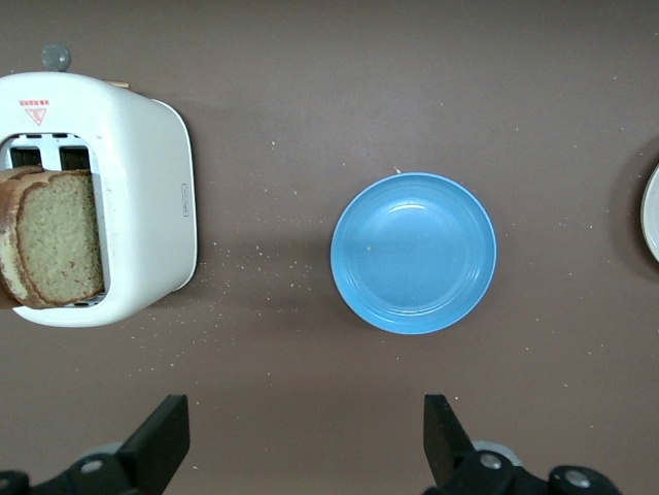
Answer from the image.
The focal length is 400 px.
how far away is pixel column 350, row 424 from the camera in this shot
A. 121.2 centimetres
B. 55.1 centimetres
B
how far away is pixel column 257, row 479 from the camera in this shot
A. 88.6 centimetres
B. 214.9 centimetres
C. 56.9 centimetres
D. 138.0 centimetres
C
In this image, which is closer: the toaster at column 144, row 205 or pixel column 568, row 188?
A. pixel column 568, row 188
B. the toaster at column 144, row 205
B
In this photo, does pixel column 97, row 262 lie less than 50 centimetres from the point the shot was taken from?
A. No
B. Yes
B
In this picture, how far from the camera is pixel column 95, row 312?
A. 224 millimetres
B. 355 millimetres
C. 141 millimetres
B
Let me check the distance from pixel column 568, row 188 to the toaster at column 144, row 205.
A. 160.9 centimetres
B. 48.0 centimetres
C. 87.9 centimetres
B
